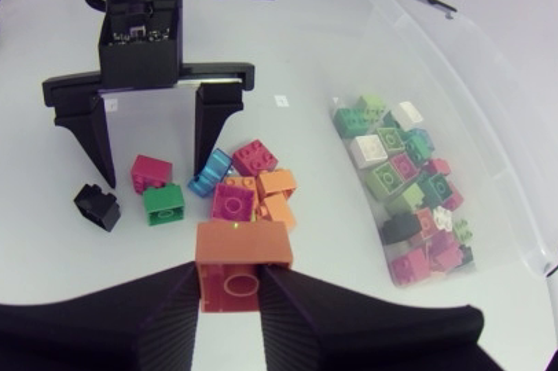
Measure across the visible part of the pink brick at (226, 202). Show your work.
Actual size ≈ 3.2 cm
Endpoints: (213, 200), (252, 207)
Size in pixels = sqrt((252 - 213)^2 + (207 - 200)^2) = 40 px
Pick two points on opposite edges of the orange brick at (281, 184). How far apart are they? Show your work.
Actual size ≈ 3.5 cm
Endpoints: (257, 184), (296, 184)
Size in pixels = 296 - 257 = 39 px
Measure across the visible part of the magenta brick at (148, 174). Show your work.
Actual size ≈ 3.4 cm
Endpoints: (131, 174), (171, 174)
Size in pixels = 171 - 131 = 40 px
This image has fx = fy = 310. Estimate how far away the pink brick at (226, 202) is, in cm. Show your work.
Depth = focal length * actual size / size in pixels = 310 * 3.2 / 40 = 24.8 cm
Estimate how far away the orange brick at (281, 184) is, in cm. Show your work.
Depth = focal length * actual size / size in pixels = 310 * 3.5 / 39 = 27.8 cm
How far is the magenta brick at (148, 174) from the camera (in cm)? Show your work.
Depth = focal length * actual size / size in pixels = 310 * 3.4 / 40 = 26.4 cm
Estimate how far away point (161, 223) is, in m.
0.264
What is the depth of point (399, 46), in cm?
21.8
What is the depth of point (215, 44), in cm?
39.8
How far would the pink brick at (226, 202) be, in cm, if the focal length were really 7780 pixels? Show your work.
Depth = focal length * actual size / size in pixels = 7780 * 3.2 / 40 = 622.4 cm
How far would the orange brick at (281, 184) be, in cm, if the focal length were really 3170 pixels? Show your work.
Depth = focal length * actual size / size in pixels = 3170 * 3.5 / 39 = 284.5 cm
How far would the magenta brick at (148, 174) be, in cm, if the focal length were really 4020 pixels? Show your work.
Depth = focal length * actual size / size in pixels = 4020 * 3.4 / 40 = 341.7 cm
